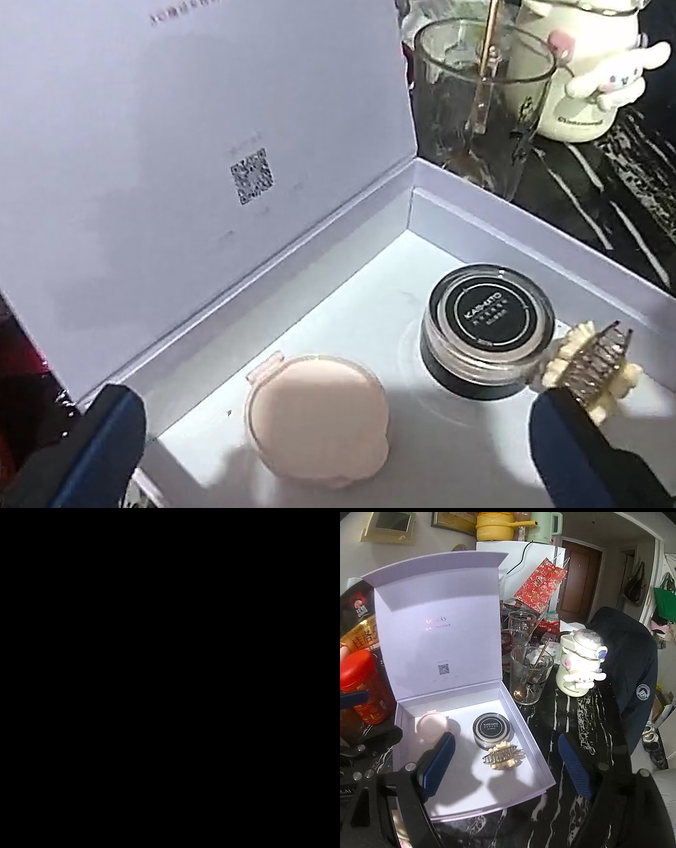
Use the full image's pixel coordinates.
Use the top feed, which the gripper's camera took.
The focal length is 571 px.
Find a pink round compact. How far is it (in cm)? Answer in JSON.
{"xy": [316, 425], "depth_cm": 21.4}
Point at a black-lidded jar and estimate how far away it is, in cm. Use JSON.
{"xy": [487, 326], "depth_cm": 25.8}
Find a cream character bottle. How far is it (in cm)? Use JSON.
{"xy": [582, 37], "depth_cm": 35.3}
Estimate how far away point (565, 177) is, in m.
0.400
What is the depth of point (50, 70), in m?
0.160
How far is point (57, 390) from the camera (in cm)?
25.9
